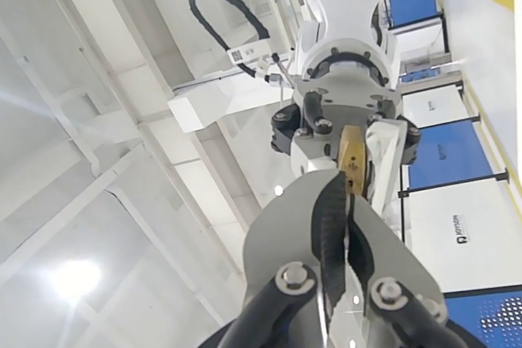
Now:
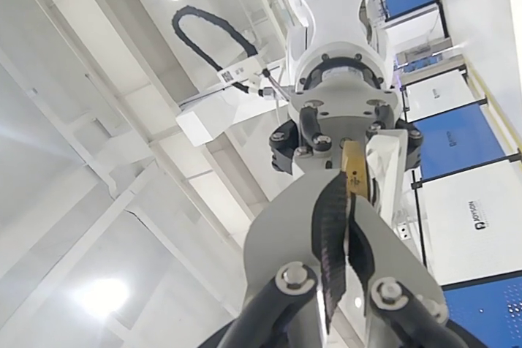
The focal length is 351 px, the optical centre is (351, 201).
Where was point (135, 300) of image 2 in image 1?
[107, 283]
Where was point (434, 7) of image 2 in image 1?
[437, 21]
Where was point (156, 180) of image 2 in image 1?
[140, 162]
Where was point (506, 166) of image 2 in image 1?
[492, 184]
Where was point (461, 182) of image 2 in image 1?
[447, 195]
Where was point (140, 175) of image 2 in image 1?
[125, 156]
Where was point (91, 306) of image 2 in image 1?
[61, 287]
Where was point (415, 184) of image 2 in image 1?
[402, 193]
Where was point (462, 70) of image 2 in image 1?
[459, 86]
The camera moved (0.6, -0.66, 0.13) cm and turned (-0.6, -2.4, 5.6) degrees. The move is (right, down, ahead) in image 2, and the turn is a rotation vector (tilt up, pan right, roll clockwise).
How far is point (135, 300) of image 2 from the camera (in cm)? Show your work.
Match in image 1: (107, 283)
Lens distortion: too large to triangulate
Depth by eye ≈ 298.0 cm
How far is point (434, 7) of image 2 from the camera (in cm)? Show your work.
Match in image 1: (437, 21)
Lens distortion: small
With the camera's turn undone = (437, 21) rotated by (0.6, 2.4, -5.6) degrees = (435, 6)
Parallax in x = 435 - 434 = 1 px, too small to triangulate
Depth by eye ≈ 550.6 cm
